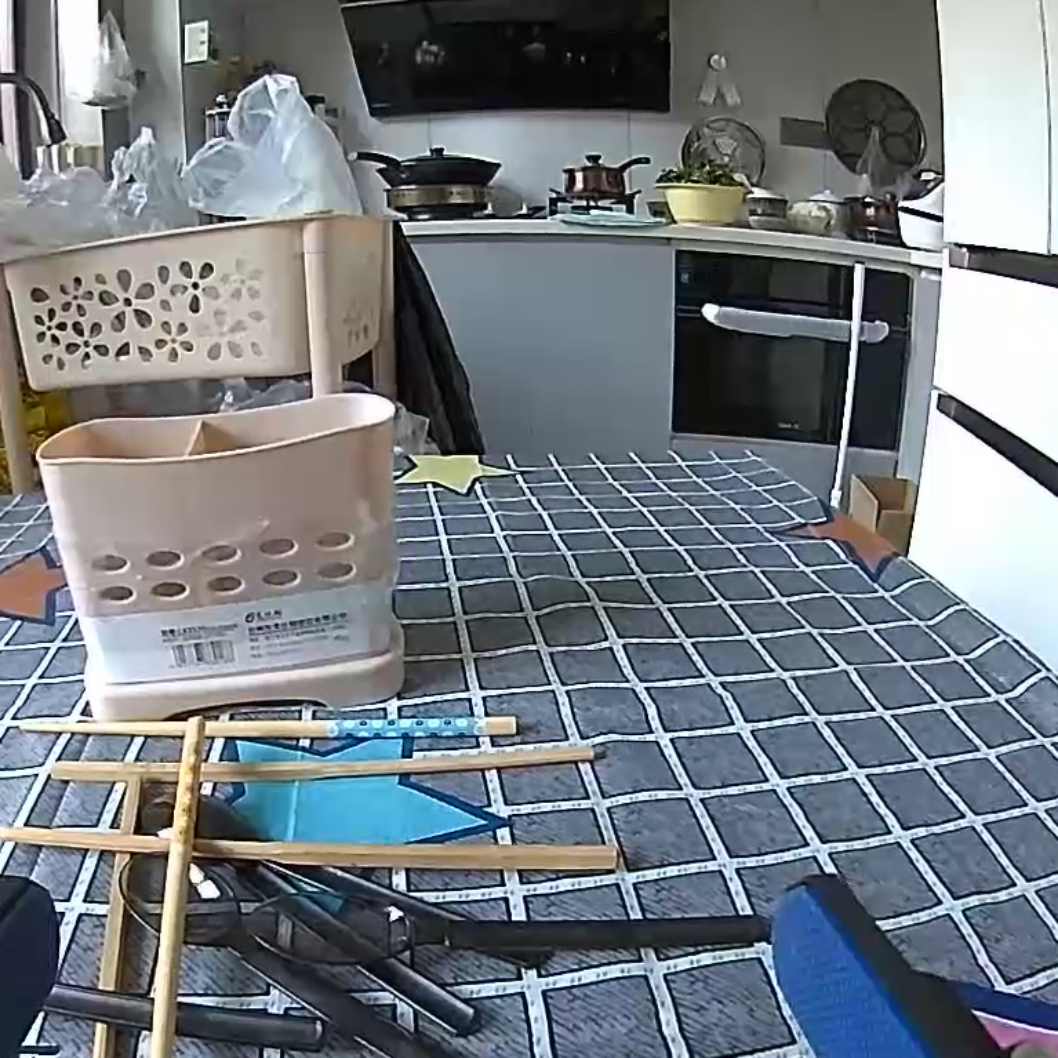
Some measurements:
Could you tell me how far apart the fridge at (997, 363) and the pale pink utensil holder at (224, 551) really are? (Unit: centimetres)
Best guess: 127.6 centimetres.
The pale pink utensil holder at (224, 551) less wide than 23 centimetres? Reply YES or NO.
YES.
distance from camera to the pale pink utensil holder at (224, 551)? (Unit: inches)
It's 13.8 inches away.
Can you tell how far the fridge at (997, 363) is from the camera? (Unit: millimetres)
I'd estimate 1042 millimetres.
